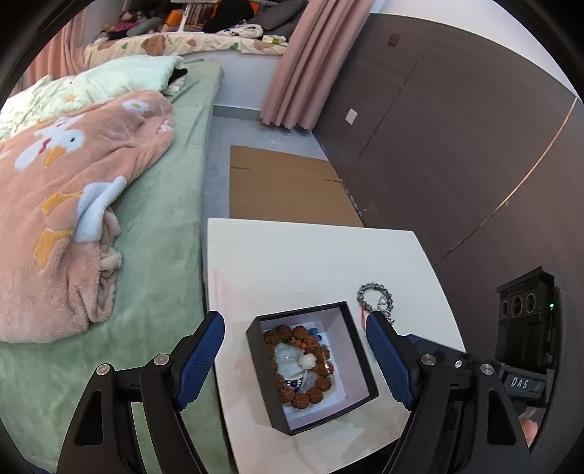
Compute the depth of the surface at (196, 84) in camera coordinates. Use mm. Looks like 649 millimetres.
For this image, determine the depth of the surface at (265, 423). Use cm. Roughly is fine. It's roughly 19 centimetres from the lens.
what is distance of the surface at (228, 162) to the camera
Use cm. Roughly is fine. The camera is 111 centimetres from the surface at (228, 162).
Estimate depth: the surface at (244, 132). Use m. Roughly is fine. Roughly 1.35 metres.
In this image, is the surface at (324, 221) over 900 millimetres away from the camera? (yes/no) Yes
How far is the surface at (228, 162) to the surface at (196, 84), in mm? Best guess: 501 millimetres.
